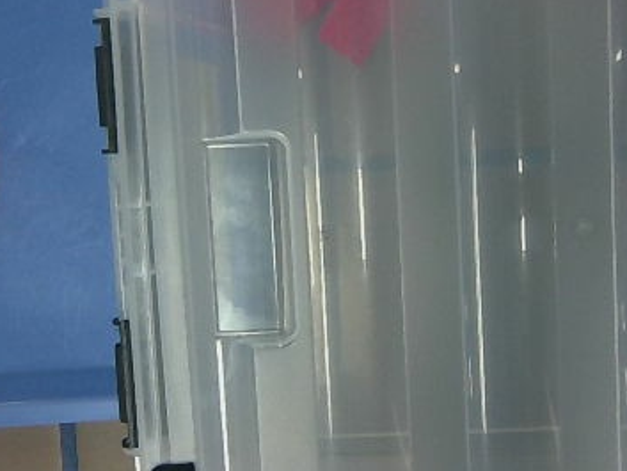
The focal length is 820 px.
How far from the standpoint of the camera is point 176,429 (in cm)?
34.1

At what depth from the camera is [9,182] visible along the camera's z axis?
491 mm

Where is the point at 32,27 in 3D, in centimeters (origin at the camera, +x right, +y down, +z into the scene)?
(-15.9, -11.8, 47.6)

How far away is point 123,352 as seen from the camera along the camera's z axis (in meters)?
0.321

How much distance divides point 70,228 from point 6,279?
0.049 meters

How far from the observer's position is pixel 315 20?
436 mm

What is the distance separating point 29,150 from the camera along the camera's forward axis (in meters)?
0.487

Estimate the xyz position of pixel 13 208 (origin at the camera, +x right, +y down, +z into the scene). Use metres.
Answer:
(-0.173, -0.016, 0.493)

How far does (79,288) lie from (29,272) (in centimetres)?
3.0

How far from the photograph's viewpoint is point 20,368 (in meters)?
0.506

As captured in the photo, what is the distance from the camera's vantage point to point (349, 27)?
0.444m

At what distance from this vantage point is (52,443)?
51.3 centimetres

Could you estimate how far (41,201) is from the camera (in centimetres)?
49.1

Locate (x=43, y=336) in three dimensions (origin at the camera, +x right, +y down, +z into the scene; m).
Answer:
(-0.157, 0.059, 0.502)
